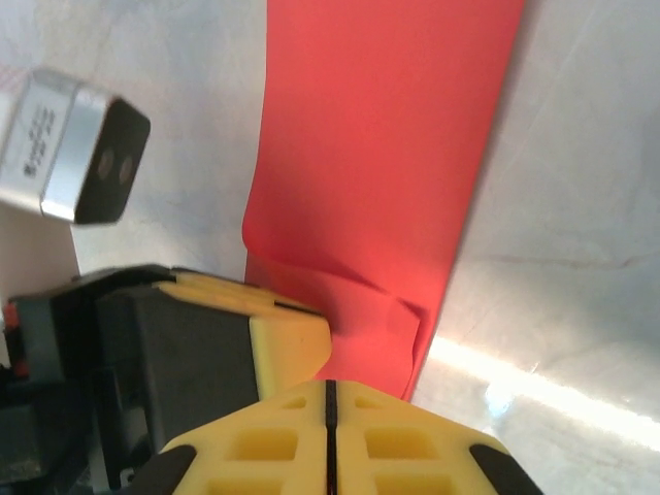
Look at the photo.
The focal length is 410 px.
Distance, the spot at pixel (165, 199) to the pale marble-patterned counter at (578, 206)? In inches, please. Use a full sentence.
As the crow flies, the spot at pixel (165, 199) to the pale marble-patterned counter at (578, 206) is 8.1in.
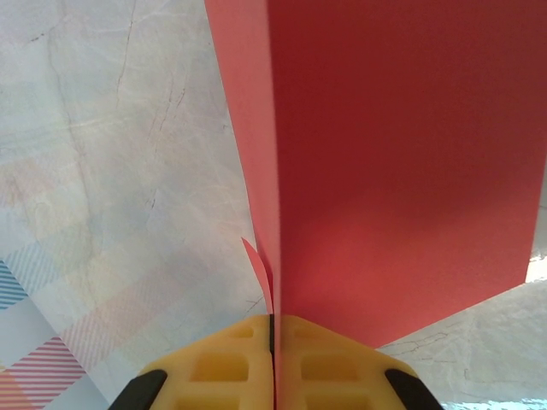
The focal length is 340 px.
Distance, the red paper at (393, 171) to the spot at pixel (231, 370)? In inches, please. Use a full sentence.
As the crow flies, the red paper at (393, 171) to the spot at pixel (231, 370) is 2.6in.
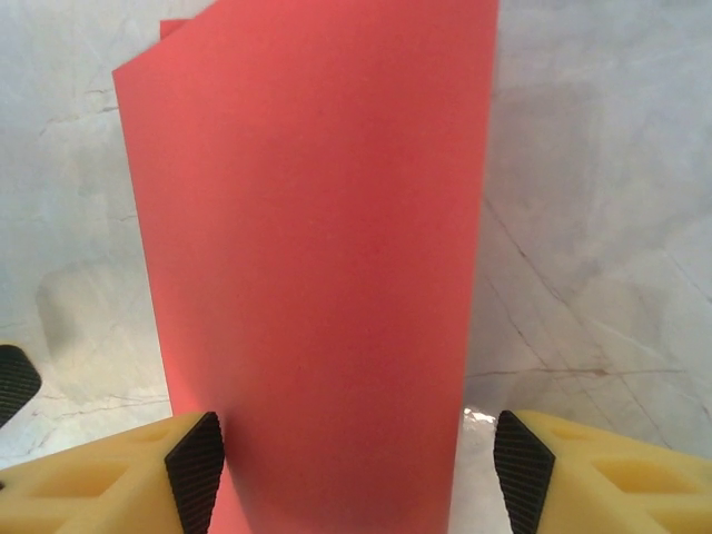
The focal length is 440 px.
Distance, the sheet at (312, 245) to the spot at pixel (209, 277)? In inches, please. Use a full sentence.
As the crow flies, the sheet at (312, 245) to the spot at pixel (209, 277) is 1.1in.
